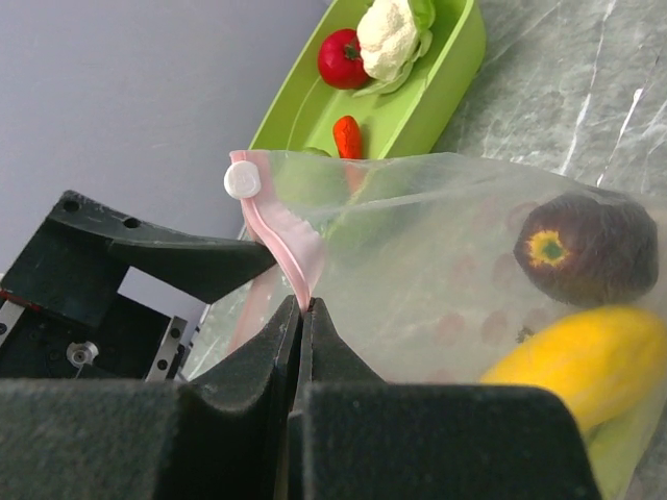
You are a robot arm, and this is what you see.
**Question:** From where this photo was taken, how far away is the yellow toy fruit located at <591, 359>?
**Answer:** 25.4 centimeters

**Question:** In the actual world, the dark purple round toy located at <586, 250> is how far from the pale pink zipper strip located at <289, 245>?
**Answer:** 20.4 centimeters

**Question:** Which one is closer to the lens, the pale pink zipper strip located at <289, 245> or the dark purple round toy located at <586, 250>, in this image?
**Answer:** the pale pink zipper strip

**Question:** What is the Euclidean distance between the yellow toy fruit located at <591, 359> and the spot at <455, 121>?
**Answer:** 34.1 centimeters

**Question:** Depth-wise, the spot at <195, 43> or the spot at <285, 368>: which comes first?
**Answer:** the spot at <285, 368>

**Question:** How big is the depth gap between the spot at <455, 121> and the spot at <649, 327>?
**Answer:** 25.7 centimeters

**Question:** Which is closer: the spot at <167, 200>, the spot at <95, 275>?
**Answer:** the spot at <95, 275>

